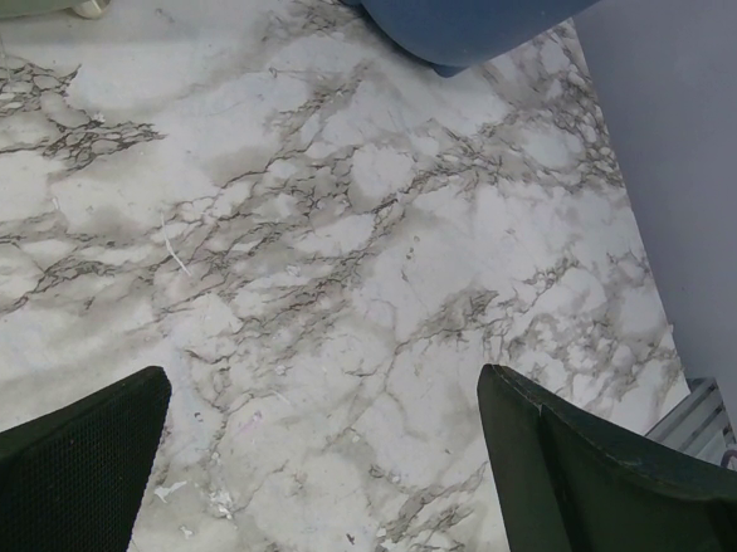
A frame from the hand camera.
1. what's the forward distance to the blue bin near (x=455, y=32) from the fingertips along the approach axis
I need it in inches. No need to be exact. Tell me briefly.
I'd say 14 inches.
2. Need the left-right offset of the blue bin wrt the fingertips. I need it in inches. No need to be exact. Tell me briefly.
Around 4 inches to the right.
